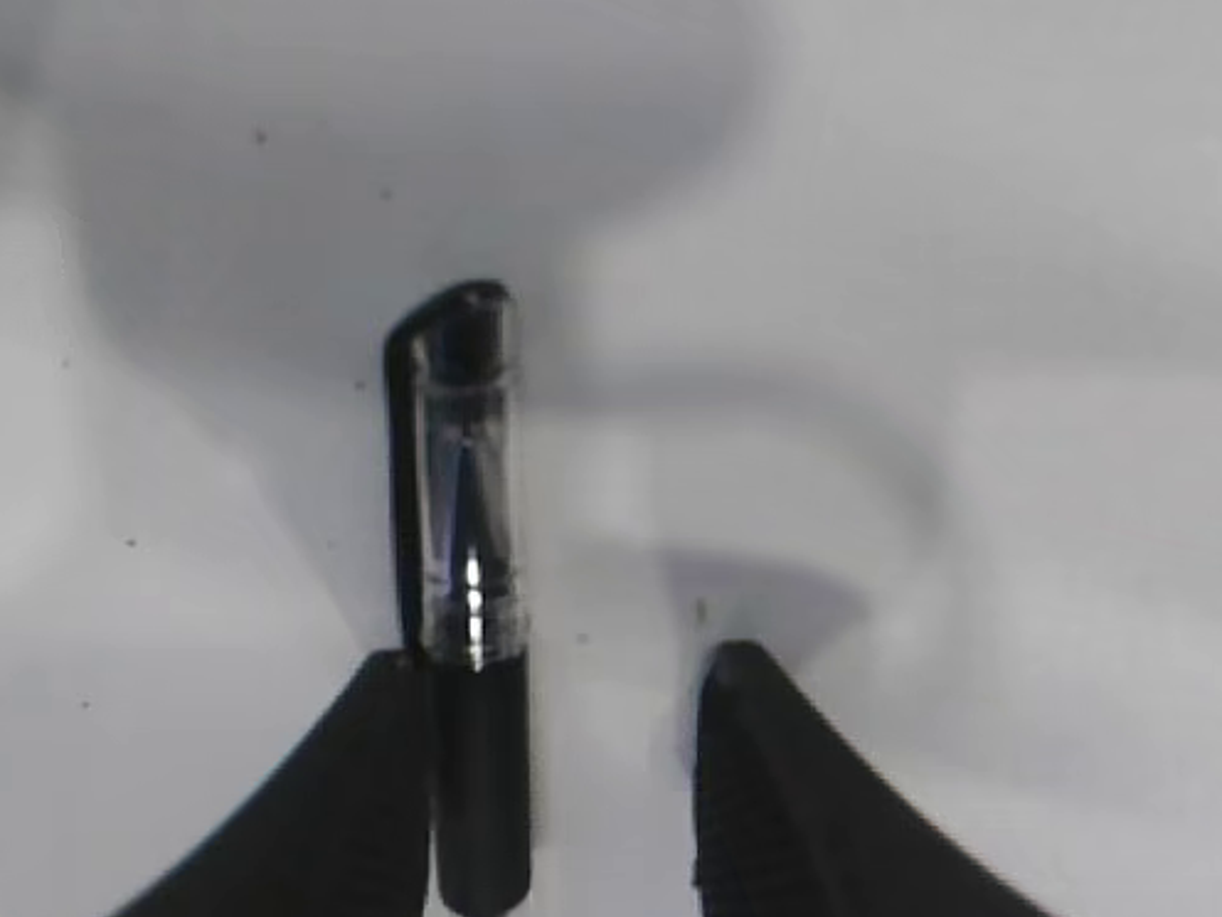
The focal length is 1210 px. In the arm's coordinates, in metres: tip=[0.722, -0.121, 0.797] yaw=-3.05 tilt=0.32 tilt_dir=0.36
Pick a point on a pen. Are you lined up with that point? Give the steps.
Pen: at (464, 627)
Where the gripper would land: (557, 681)
Gap right in the image ~ -0.006 m
Gap up in the image ~ 0.012 m
Image right, in the arm's axes = (cos(yaw), sin(yaw)) = (cos(-3.05), sin(-3.05)) = (-0.996, -0.091)
Image up, in the arm's axes = (-sin(yaw), cos(yaw)) = (0.091, -0.996)
Move = gap right * image right + gap up * image up = -0.006 * (-0.996, -0.091) + 0.012 * (0.091, -0.996) = (0.007, -0.011) m
Target = tip + move = (0.722, -0.121) + (0.007, -0.011) = (0.729, -0.132) m
Length of the move = sqrt(0.007**2 + (-0.011)**2) = 0.013 m
Lined up (within 0.02 m)? 0.013 < 0.02, so yes
